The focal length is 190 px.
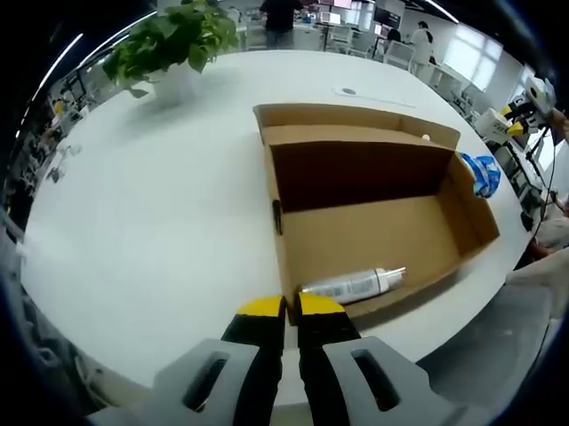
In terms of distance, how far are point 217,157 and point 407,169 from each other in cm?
29.2

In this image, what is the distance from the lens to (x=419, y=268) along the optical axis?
19.9cm

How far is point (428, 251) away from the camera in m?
0.211

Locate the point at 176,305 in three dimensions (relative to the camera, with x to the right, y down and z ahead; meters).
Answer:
(-0.133, 0.110, 0.169)

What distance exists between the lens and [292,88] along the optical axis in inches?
16.48

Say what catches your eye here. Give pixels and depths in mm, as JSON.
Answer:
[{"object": "white table", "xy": [160, 222], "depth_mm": 219}]

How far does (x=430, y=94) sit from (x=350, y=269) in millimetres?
977

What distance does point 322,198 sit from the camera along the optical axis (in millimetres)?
244

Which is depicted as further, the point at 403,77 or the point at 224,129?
the point at 403,77

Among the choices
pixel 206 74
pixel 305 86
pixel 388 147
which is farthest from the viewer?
pixel 206 74

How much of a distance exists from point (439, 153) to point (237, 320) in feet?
1.024

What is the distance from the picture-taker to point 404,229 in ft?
0.746

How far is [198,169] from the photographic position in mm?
266

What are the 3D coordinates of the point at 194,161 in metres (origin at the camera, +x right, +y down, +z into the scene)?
(-0.161, -0.084, 0.276)

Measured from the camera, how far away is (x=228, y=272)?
0.195 metres

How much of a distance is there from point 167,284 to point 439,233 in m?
0.390

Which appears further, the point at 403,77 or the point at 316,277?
the point at 403,77

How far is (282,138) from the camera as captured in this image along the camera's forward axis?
189 millimetres
